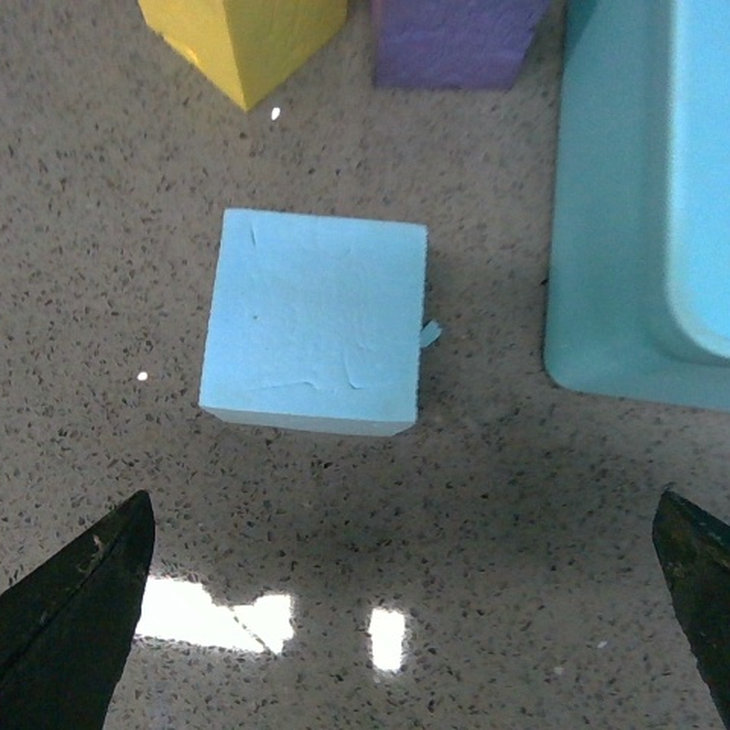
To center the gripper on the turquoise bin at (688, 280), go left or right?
right
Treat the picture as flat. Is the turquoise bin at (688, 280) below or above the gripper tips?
above
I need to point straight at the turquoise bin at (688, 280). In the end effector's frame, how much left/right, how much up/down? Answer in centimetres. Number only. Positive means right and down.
6.4, -2.3
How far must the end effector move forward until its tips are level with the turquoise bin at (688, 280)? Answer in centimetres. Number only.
4.3
